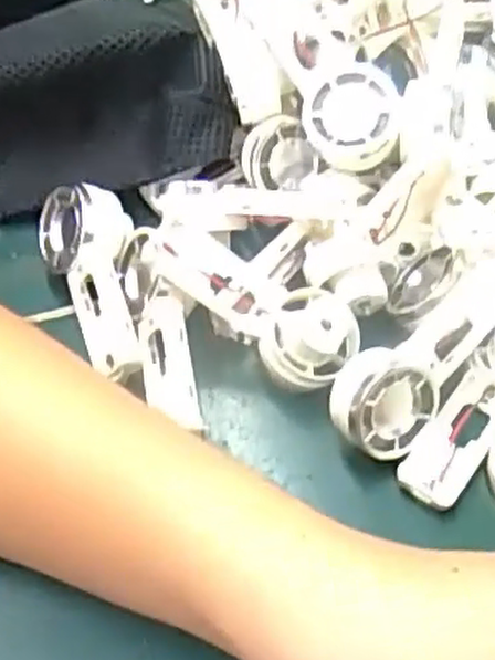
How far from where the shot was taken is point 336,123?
0.350m

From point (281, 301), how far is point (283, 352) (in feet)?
0.071

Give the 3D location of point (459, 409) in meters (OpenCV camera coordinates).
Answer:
(0.088, 0.033, 0.330)

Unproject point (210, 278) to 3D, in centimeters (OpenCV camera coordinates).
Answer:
(-1.4, -2.1, 34.0)

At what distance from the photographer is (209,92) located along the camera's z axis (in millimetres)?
378

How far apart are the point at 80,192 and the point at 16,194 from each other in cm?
4.9

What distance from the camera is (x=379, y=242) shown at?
344mm

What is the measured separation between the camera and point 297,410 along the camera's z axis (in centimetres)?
35.1

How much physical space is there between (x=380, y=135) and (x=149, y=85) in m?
0.107

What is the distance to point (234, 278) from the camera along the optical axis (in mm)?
345

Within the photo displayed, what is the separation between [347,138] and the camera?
1.136 ft

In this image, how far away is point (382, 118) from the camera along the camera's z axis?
1.132 feet

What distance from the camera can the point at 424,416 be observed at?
0.319m

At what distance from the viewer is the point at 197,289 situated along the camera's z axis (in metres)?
0.339

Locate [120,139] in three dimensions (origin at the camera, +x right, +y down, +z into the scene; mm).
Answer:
(-56, -87, 389)

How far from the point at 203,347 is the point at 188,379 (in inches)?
2.31
